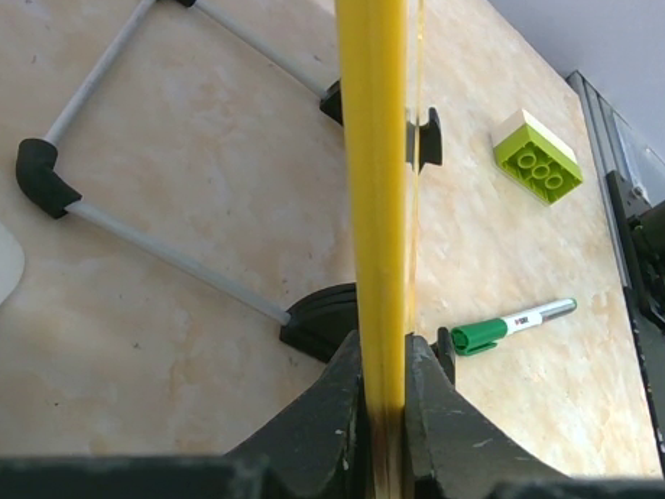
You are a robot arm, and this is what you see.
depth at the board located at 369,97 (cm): 6
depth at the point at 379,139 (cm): 6
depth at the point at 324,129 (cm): 33
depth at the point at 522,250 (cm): 40
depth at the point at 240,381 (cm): 21
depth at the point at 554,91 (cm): 66
